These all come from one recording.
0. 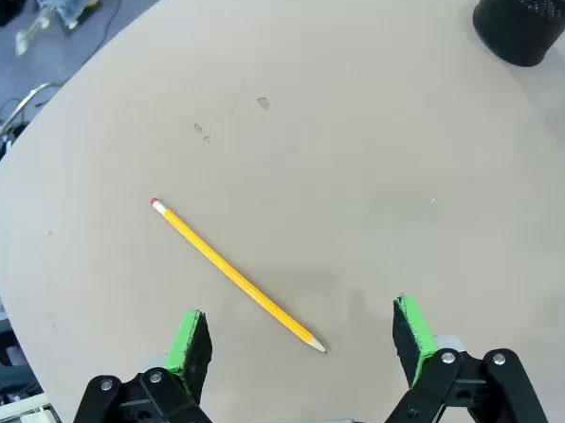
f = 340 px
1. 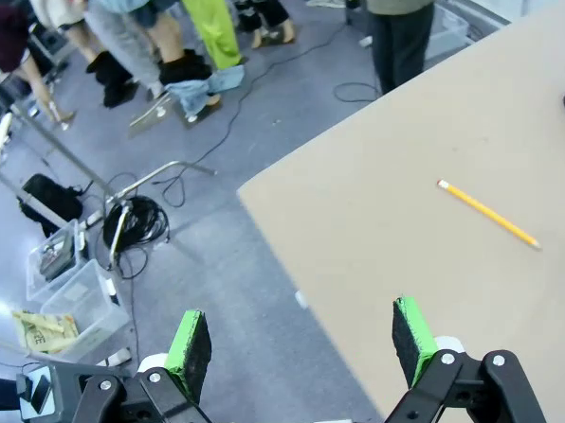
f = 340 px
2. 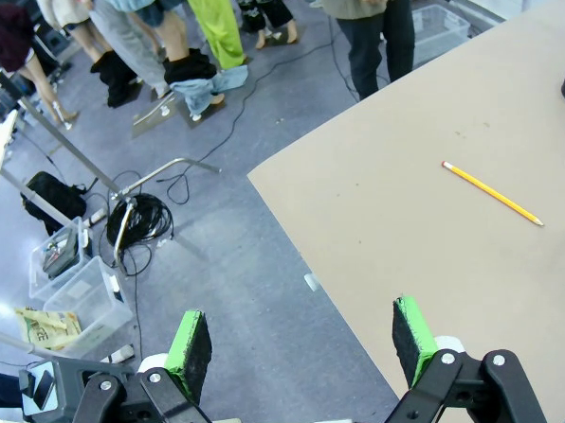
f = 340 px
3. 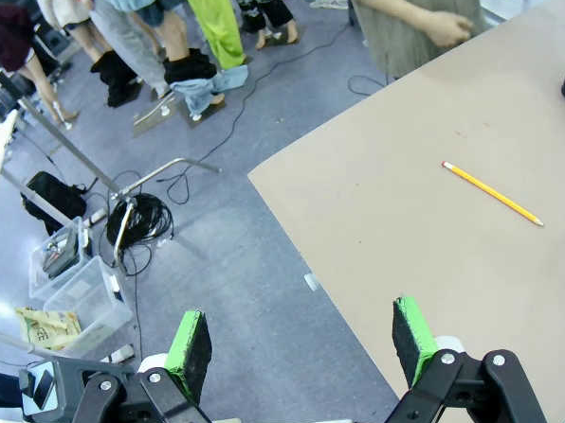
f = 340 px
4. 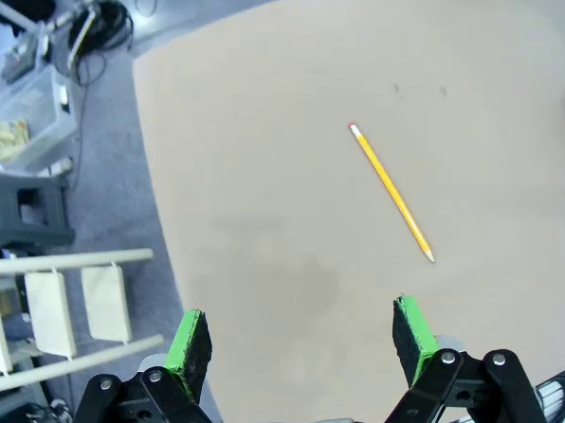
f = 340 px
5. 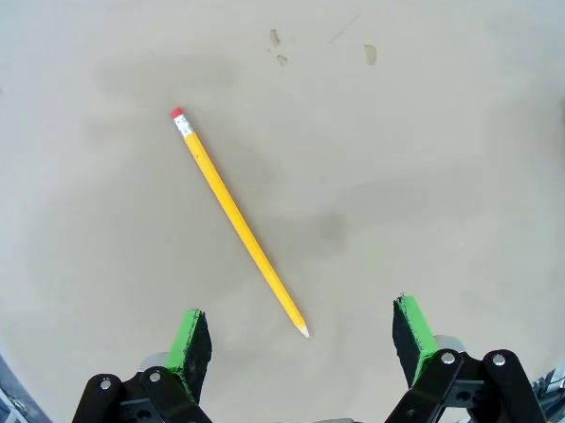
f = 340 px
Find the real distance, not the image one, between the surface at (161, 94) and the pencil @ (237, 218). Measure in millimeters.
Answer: 88 mm
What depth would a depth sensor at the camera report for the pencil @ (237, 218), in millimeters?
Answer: 208 mm
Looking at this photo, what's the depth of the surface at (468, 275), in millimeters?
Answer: 248 mm
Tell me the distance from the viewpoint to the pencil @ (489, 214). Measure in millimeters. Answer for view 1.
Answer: 414 mm
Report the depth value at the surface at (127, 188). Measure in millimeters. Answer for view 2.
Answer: 1916 mm
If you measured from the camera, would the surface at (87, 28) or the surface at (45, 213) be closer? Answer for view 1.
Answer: the surface at (45, 213)
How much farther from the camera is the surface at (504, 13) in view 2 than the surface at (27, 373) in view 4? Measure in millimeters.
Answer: 1110 mm
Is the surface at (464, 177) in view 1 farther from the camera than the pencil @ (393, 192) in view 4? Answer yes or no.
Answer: yes
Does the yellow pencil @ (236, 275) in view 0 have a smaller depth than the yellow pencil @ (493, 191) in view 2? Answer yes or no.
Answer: yes
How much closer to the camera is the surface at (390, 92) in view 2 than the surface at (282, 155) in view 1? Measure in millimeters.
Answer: 1215 mm
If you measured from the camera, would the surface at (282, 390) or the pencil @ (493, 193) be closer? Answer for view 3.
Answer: the pencil @ (493, 193)
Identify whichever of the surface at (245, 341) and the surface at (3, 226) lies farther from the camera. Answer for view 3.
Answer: the surface at (3, 226)
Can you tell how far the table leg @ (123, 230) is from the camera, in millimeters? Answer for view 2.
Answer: 1733 mm
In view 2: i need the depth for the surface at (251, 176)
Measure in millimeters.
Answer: 581 mm
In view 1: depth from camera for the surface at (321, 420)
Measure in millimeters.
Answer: 1104 mm
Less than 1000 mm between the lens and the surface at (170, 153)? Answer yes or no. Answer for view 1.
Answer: no
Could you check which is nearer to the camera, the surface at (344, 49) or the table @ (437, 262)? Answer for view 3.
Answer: the table @ (437, 262)
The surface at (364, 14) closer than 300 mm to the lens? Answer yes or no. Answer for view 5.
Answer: yes
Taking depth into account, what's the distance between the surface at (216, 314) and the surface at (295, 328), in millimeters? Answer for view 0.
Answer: 63 mm
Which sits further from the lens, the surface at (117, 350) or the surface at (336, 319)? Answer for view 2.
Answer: the surface at (117, 350)
